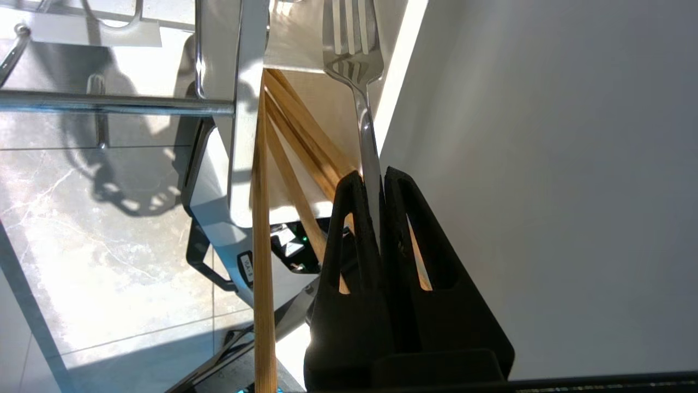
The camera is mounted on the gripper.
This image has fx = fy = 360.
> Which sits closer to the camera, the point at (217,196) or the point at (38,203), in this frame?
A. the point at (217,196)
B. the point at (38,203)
A
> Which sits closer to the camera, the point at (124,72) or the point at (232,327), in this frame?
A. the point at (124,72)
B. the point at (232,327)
A
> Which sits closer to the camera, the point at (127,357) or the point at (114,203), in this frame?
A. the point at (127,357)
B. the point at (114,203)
B
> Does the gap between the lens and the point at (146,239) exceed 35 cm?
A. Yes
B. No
A
